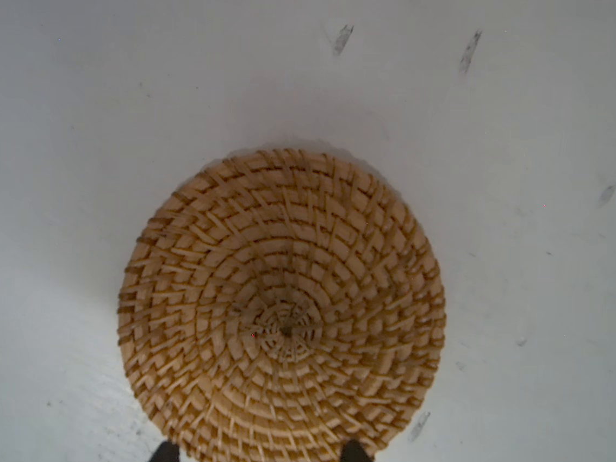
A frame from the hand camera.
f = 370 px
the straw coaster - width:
10.6cm
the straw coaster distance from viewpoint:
12.3cm
